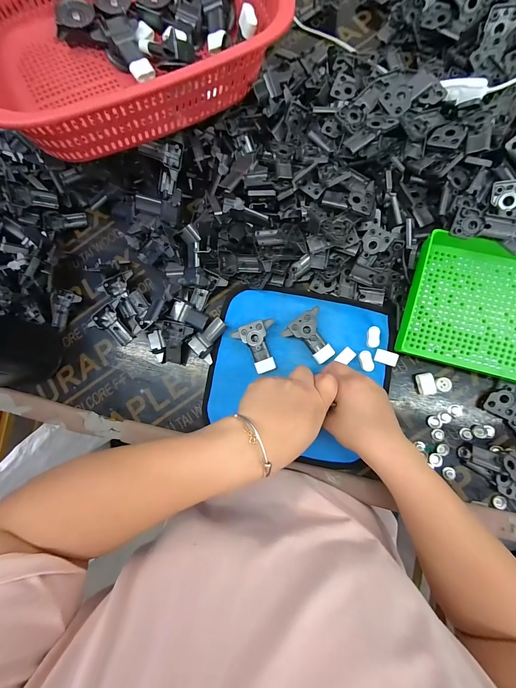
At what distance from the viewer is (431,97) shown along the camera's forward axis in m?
0.326

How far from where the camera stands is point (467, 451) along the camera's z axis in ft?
1.095

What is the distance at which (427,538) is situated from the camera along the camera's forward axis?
270mm

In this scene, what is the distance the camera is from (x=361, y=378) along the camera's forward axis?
0.312m

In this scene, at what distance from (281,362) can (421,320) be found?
181mm

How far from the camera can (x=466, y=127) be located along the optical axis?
30.9 centimetres

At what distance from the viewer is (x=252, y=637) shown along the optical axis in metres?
0.170

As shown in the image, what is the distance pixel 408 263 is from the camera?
0.343 m

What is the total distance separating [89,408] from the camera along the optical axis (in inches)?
15.88

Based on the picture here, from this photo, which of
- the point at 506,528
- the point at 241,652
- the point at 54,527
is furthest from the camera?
the point at 506,528

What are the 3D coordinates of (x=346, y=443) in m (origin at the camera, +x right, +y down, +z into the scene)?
(0.094, 0.105, 0.300)

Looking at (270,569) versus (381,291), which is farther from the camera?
(381,291)

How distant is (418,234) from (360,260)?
76mm

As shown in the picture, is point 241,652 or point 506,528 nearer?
point 241,652

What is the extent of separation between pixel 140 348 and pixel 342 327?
284mm

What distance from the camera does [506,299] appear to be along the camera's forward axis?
336 mm

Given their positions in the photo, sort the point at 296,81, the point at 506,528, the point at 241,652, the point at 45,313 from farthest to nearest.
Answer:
the point at 45,313, the point at 296,81, the point at 506,528, the point at 241,652

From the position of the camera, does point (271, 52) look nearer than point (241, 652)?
No

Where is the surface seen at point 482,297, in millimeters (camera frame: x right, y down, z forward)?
(269, -56, 339)

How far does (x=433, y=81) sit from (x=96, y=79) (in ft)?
1.320

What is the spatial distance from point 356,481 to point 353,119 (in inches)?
17.14

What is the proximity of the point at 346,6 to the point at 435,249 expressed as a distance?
1.357 ft

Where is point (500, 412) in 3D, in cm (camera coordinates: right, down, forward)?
(28.3, 8.0, 33.1)
